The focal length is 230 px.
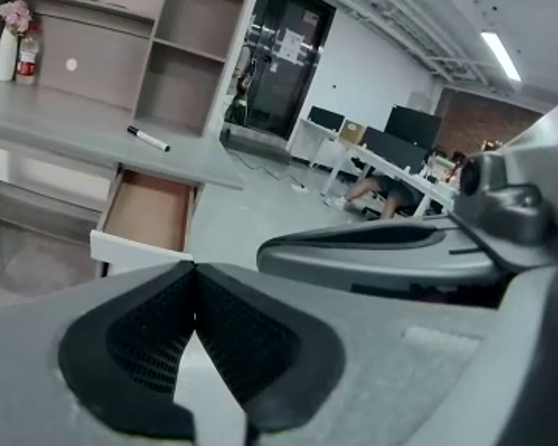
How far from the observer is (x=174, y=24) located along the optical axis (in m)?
0.551

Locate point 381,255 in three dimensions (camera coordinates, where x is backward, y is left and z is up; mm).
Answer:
(-101, -41, -14)

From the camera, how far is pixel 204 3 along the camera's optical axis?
54.7 cm

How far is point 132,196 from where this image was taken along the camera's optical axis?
1.640 ft

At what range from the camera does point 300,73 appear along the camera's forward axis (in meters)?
3.408

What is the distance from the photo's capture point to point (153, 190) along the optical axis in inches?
21.42

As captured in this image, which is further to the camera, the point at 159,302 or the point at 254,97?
the point at 254,97

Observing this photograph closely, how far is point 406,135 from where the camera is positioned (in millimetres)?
2366

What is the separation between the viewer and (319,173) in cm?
405.0

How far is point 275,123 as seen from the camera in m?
3.759

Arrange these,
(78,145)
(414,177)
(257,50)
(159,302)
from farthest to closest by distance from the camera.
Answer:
(257,50) > (414,177) > (78,145) > (159,302)

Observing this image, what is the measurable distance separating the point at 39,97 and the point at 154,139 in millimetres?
445

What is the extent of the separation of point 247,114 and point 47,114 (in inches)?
137.42

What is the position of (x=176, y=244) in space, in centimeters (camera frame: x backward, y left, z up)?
(-50.8, 22.5, -5.8)

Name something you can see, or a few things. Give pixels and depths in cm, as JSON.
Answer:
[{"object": "drawer", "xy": [149, 212], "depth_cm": 51.0}, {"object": "marker pen", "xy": [149, 139], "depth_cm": 49.4}]

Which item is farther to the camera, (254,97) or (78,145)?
(254,97)

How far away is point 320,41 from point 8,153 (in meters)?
4.189

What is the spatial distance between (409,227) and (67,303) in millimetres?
155
